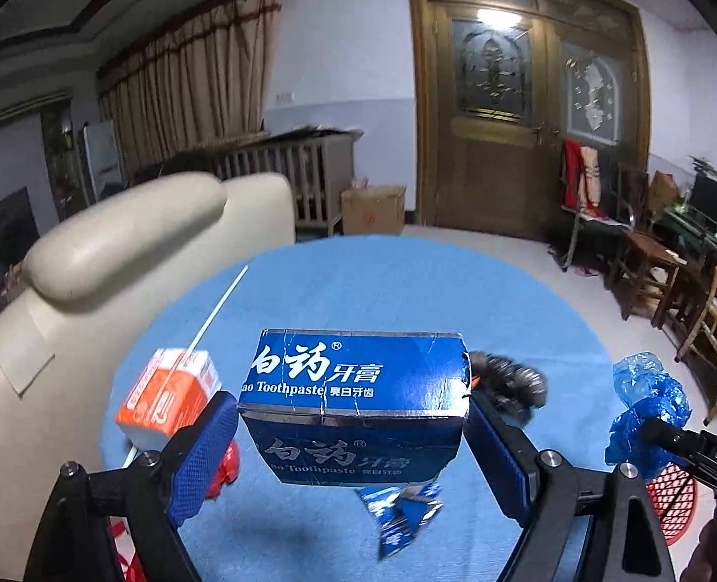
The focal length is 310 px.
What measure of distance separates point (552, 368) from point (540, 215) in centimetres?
257.5

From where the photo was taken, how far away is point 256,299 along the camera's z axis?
630 millimetres

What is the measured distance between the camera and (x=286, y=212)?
108.6cm

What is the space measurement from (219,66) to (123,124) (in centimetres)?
189.0

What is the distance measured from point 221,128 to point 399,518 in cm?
348.6

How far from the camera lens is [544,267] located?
2.066m

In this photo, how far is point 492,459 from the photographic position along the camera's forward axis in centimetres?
8.0

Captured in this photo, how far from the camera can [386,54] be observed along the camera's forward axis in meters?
2.100

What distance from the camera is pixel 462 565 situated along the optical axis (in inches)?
7.93

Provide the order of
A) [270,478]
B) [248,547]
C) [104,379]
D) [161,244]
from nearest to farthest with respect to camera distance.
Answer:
[248,547], [270,478], [104,379], [161,244]

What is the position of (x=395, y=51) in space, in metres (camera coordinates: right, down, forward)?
(0.336, -2.075, 2.065)

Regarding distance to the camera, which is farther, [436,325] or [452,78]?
[452,78]

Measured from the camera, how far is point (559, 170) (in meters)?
2.167

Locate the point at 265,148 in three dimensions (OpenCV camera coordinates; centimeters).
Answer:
(-69.5, -111.0, 212.2)

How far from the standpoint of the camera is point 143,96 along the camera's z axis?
2633 mm

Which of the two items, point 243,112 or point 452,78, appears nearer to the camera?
point 452,78

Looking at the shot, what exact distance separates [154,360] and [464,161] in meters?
2.732

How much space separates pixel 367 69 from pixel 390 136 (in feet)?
2.217

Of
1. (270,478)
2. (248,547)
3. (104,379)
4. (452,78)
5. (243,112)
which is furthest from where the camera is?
(243,112)

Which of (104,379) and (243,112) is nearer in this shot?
(104,379)

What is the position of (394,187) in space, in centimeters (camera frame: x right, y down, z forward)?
(31.2, -89.7, 256.8)

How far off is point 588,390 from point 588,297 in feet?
5.972

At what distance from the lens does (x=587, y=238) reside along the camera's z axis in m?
2.245
